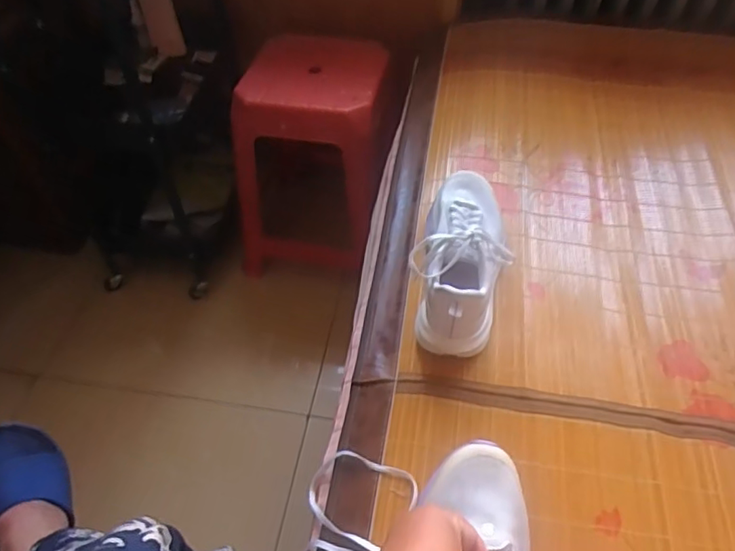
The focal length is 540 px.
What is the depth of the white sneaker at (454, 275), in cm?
64.4
